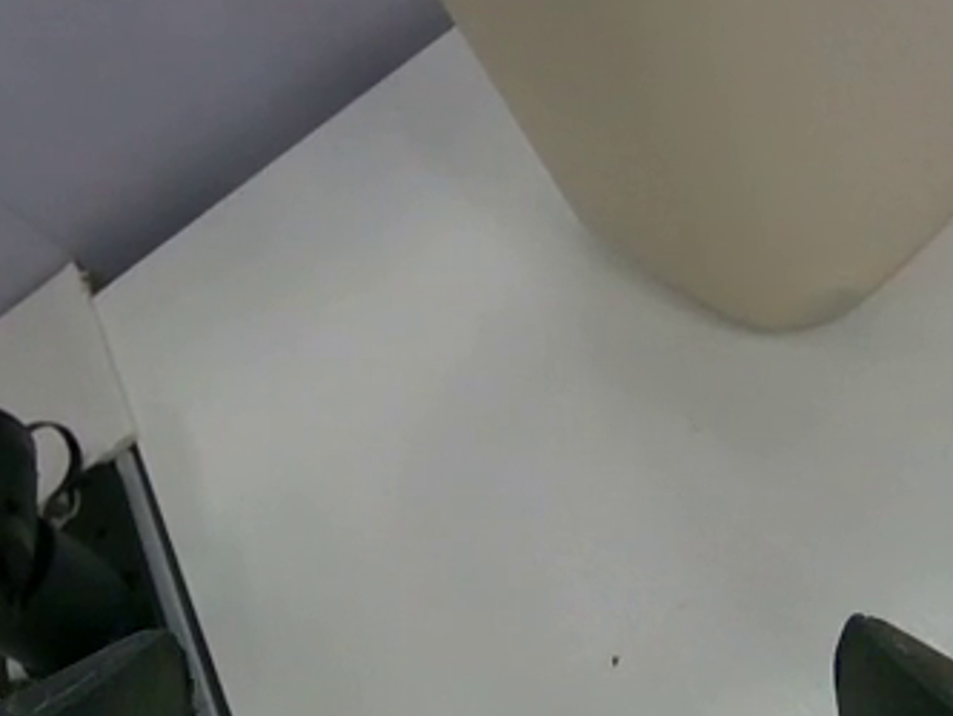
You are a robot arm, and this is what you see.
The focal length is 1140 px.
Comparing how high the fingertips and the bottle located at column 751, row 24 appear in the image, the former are lower.
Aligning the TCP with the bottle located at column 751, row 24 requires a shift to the right.
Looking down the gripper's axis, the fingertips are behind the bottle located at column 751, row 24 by 0.245 m.
